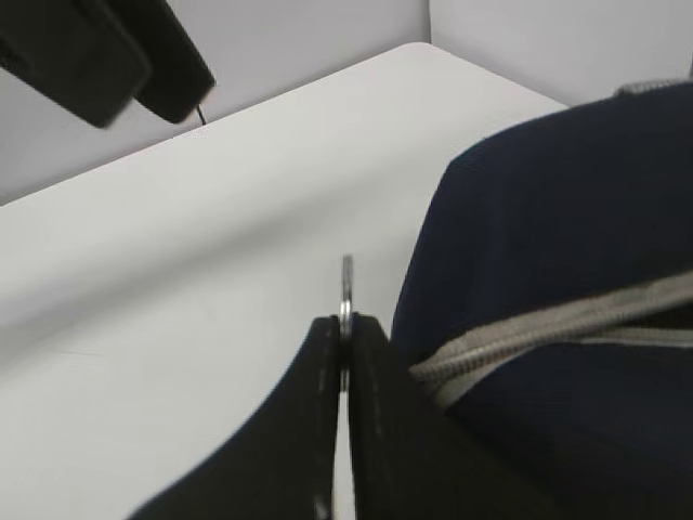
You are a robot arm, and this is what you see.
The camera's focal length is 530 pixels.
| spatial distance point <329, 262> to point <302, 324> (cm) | 7.2 |
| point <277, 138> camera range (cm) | 67.2 |
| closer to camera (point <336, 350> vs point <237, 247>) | point <336, 350> |
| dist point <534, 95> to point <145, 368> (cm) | 51.3 |
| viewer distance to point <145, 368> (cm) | 41.9 |
